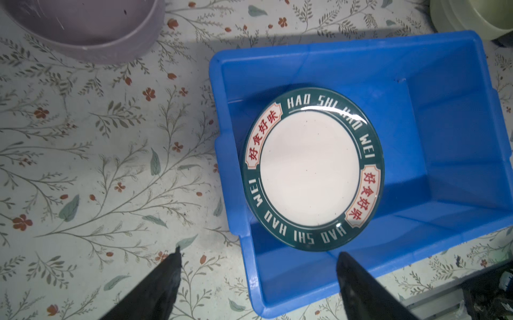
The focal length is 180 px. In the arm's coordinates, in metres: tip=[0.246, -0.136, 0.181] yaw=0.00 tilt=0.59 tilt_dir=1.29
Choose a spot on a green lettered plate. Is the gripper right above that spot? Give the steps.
Green lettered plate: at (314, 164)
Spot straight below the gripper: (240, 227)
Offset right in the image ~ 0.108 m
Offset up in the image ~ 0.059 m
Image right, in the arm's axes = (cos(yaw), sin(yaw)) = (cos(0.00), sin(0.00)) = (1.000, 0.000)
Image up, in the arm's axes = (-sin(yaw), cos(yaw)) = (0.000, 1.000)
Move = offset right * image right + offset up * image up = 0.108 * (1.000, 0.000) + 0.059 * (0.000, 1.000) = (0.108, 0.059) m
New position = tip + move = (0.246, -0.136) + (0.108, 0.059) = (0.354, -0.077) m
Distance to move = sqrt(0.108**2 + 0.059**2) = 0.123 m
Lined up (within 0.02 m)? 0.123 >= 0.02, so no
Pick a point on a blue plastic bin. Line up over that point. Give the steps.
Blue plastic bin: at (417, 82)
Spot straight below the gripper: (240, 227)
Offset right in the image ~ 0.314 m
Offset up in the image ~ 0.195 m
Image right, in the arm's axes = (cos(yaw), sin(yaw)) = (cos(0.00), sin(0.00)) = (1.000, 0.000)
Image up, in the arm's axes = (-sin(yaw), cos(yaw)) = (0.000, 1.000)
Move = offset right * image right + offset up * image up = 0.314 * (1.000, 0.000) + 0.195 * (0.000, 1.000) = (0.314, 0.195) m
New position = tip + move = (0.246, -0.136) + (0.314, 0.195) = (0.560, 0.059) m
Distance to move = sqrt(0.314**2 + 0.195**2) = 0.370 m
Already lined up (within 0.02 m)? 0.370 >= 0.02, so no
